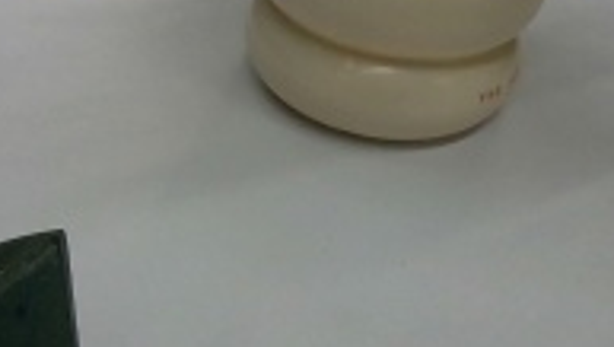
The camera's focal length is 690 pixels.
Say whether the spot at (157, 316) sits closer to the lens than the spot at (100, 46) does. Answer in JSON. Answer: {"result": true}
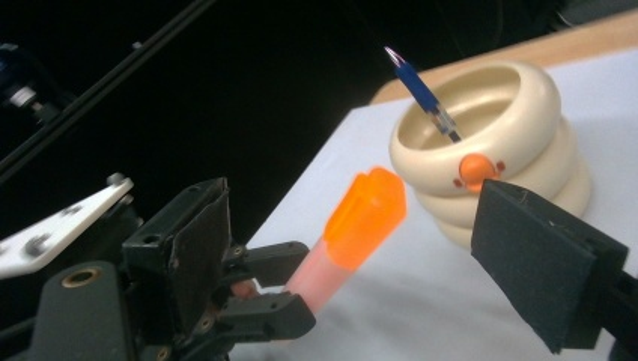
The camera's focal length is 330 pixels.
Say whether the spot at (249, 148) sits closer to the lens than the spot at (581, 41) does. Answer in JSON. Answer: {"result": false}
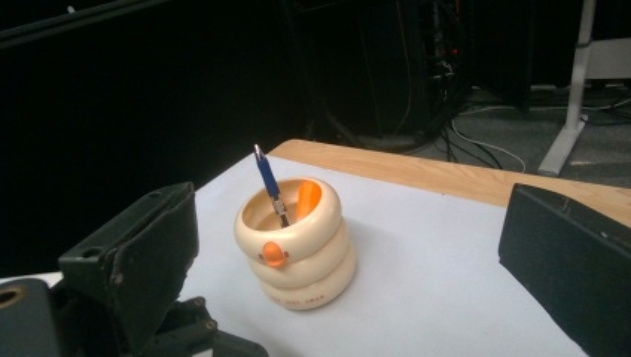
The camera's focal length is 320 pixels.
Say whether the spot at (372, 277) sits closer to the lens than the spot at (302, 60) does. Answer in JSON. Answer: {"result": true}
